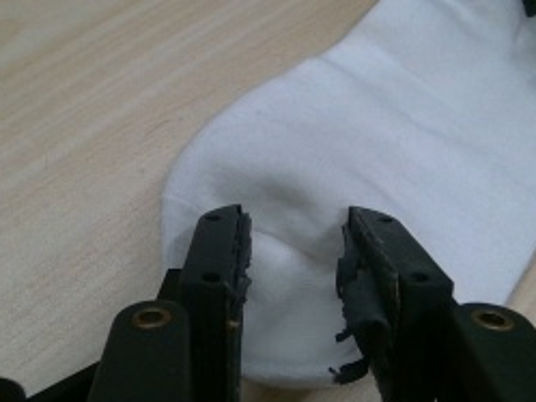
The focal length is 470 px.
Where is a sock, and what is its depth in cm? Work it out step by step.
Location: (425, 127)
Edges: (335, 46), (518, 282)
Size in pixels = sqrt((518 - 335)^2 + (282 - 46)^2) = 299 px
Physical size: about 8.8 cm
Distance = focal length * physical size / size in pixels = 470 * 8.8 / 299 = 13.8 cm
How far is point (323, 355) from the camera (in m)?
0.092
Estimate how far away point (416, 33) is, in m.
0.158
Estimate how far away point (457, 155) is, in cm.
13.3
